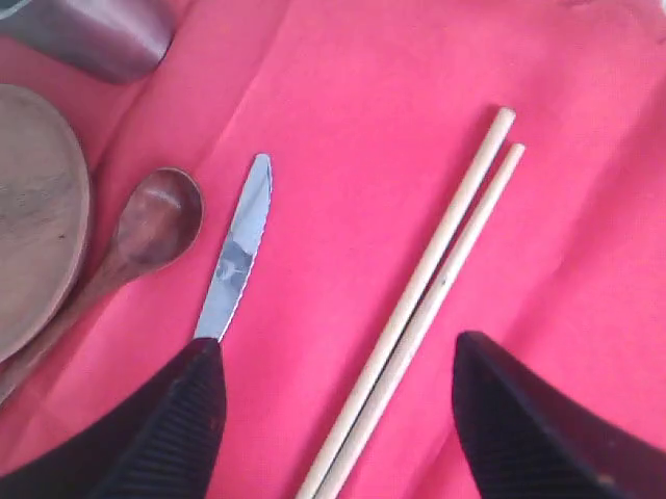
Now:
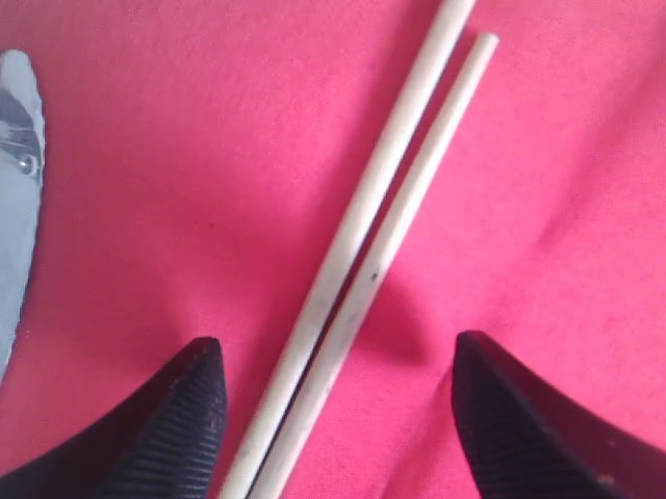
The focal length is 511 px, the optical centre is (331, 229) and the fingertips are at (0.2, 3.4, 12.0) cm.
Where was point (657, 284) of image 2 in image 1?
[643, 304]
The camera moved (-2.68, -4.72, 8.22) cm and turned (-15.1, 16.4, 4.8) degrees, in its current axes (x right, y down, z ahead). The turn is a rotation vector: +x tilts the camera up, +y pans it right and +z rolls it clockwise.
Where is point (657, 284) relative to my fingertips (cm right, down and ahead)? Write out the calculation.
Match in image 1: (643, 304)
Lens distortion: small
Corrected for the turn = (643, 304) rotated by (15.1, -16.4, -4.8) degrees = (467, 149)
Shift in x = 467 - 657 = -190 px
Pixels from centre = 467 - 331 = 136 px
Depth = (focal length * move right - pixels from centre * move ahead) / shift = (511 * (-2.68) - 136 * 8.22) / (-190) = (-1369.48 - 1117.92) / (-190) = -2487.4 / (-190) = 13.1 cm
Right of the camera ≈ 8.2 cm
Down from the camera ≈ 1.4 cm
From the fingertips = (right, down, depth) - fingertips = (8.2, 1.4, 13.1) - (0.2, 3.4, 12.0) = (8.0, -2.0, 1.1) cm
Would closing now pinch that exact spot? no
